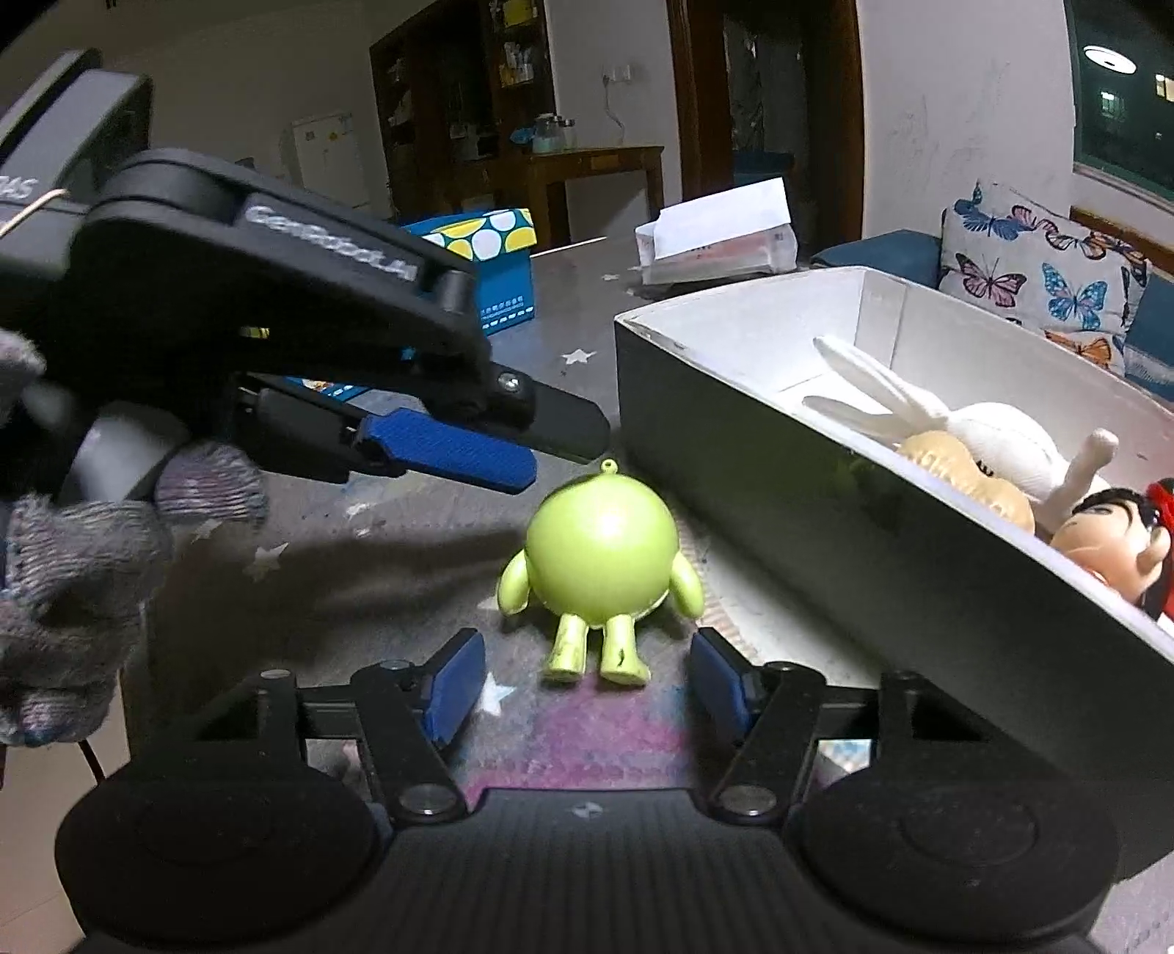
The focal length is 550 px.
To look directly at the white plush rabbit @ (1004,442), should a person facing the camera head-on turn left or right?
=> left
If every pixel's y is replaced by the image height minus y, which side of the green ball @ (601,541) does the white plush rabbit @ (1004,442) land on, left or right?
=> right
